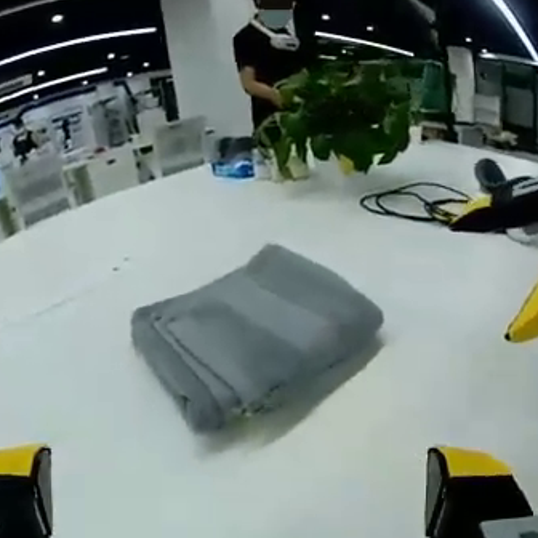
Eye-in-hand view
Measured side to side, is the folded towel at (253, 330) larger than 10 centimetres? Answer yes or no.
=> Yes.
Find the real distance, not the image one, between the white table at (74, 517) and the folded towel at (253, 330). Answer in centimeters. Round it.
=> 22 centimetres
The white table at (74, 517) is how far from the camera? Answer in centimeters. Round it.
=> Looks like 19 centimetres.
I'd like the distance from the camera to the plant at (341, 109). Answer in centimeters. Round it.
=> The camera is 60 centimetres from the plant at (341, 109).
